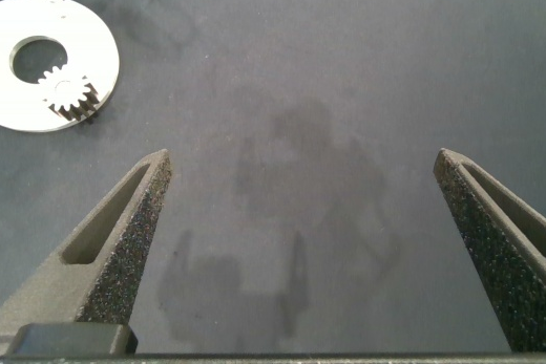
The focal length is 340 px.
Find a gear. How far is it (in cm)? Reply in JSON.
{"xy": [71, 100], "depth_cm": 29.4}
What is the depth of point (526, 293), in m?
0.079
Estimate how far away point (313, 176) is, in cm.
33.8
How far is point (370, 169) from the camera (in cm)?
34.9
